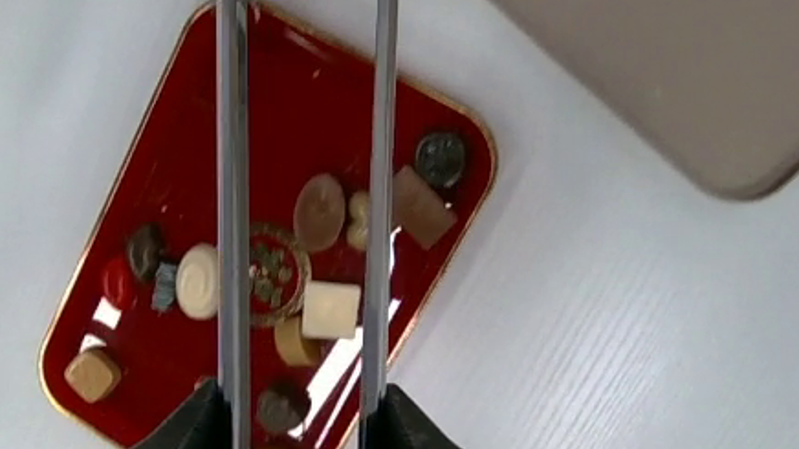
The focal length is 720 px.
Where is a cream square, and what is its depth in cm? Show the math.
Pixel: (330, 301)
Edge pixels: (303, 308), (358, 313)
Span in pixels = sqrt((358 - 303)^2 + (313 - 308)^2) = 55 px
Physical span ≈ 2.7 cm
Depth = focal length * physical span / span in pixels = 720 * 2.7 / 55 = 35.3 cm
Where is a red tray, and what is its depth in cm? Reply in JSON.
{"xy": [308, 81], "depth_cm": 35.4}
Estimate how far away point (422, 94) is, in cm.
33.9
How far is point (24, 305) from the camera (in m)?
0.408
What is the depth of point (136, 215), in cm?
38.2
